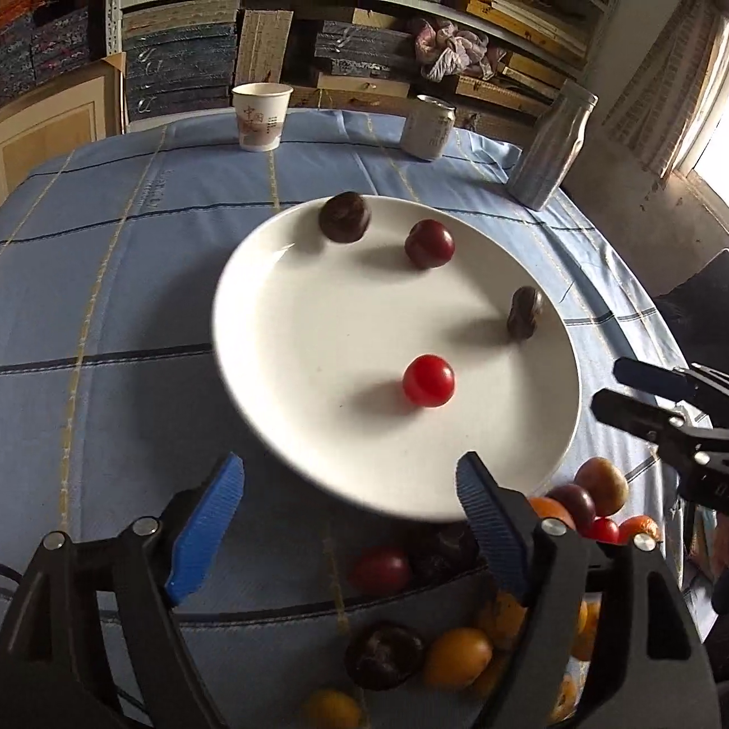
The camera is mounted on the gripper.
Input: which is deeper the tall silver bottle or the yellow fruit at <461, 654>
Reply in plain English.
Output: Measured from the camera, the farther of the tall silver bottle and the yellow fruit at <461, 654> is the tall silver bottle.
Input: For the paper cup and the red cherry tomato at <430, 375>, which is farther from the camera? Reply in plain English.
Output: Of the paper cup and the red cherry tomato at <430, 375>, the more distant from the viewpoint is the paper cup.
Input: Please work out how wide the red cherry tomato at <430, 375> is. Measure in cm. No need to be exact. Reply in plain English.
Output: The physical width of the red cherry tomato at <430, 375> comes out to 3 cm.
